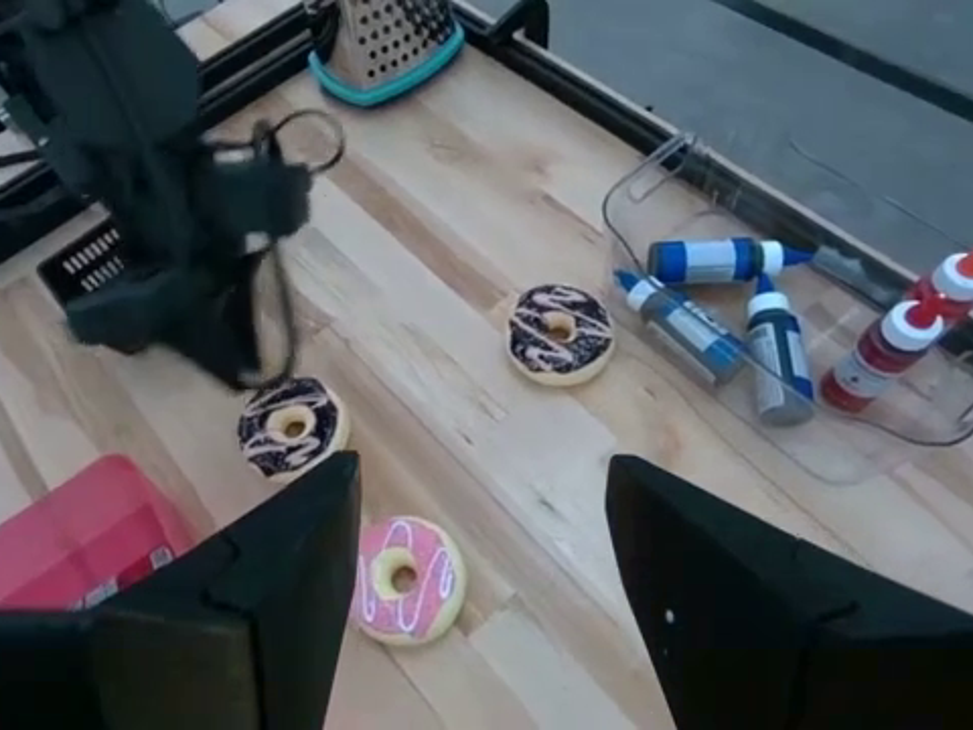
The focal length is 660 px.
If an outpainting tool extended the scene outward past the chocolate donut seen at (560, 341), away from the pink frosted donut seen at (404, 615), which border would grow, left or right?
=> right
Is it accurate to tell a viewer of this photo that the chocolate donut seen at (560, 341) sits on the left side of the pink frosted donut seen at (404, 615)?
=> no
